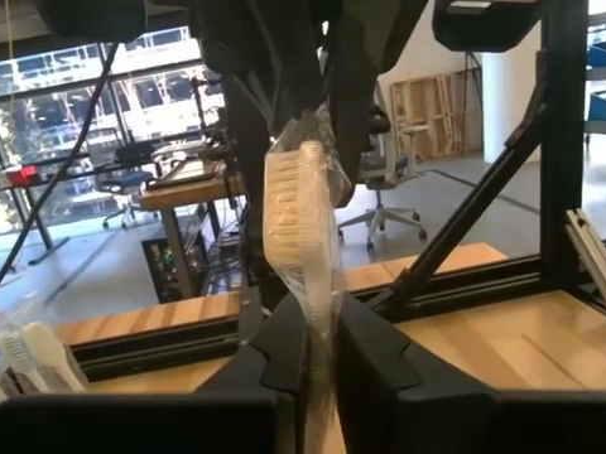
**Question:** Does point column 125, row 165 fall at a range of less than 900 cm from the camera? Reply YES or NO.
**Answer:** YES.

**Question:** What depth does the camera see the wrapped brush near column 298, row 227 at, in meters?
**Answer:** 0.091 m.

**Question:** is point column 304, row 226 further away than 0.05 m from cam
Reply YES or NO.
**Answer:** YES.

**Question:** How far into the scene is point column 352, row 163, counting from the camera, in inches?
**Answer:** 4.3 in.

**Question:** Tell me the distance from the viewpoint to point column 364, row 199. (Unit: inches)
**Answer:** 135.0 in.

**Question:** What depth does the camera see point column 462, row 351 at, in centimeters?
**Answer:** 45.7 cm.

